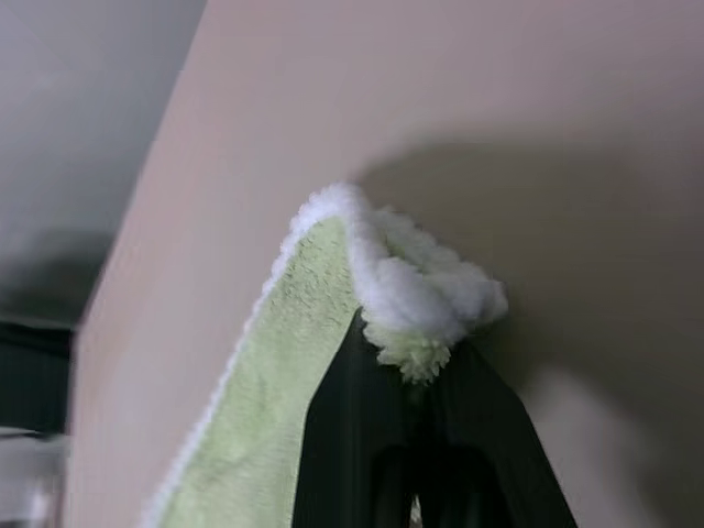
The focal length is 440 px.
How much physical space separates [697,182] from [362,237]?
5.9 cm

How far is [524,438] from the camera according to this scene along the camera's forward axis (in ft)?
0.200

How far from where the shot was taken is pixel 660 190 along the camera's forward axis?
0.075 meters

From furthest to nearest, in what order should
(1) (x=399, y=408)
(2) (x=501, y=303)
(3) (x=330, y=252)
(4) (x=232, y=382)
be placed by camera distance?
(4) (x=232, y=382)
(3) (x=330, y=252)
(2) (x=501, y=303)
(1) (x=399, y=408)

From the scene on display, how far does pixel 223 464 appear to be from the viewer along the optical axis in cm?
17.0

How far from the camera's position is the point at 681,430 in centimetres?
6.8

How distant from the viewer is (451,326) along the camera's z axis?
69 mm

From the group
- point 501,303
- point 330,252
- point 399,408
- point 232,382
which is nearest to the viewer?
point 399,408

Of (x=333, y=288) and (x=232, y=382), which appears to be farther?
(x=232, y=382)

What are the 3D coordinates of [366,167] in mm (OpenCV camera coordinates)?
(6, -30, 136)

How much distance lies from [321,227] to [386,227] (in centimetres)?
2.5

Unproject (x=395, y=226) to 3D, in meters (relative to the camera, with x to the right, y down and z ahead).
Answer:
(0.011, -0.009, 0.101)

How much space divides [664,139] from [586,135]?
0.044 feet

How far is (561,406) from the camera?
0.080 m

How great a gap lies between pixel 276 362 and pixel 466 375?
0.092 meters

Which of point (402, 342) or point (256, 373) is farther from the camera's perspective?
point (256, 373)

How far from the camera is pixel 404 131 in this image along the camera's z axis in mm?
126

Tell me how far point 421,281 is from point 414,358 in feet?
0.047

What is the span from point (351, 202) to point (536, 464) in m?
0.069

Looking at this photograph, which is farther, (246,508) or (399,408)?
(246,508)

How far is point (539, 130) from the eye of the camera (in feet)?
0.304

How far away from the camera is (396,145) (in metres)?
0.128

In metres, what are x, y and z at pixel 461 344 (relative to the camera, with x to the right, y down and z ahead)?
(0.018, 0.013, 0.068)
